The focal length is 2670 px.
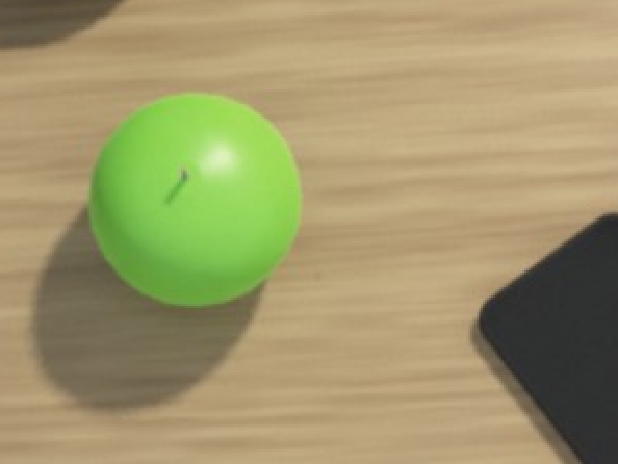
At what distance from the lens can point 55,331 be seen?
996 mm

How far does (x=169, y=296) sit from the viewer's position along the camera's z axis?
954 mm

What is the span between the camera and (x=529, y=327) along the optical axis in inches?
38.58

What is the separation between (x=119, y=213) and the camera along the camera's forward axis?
3.086ft
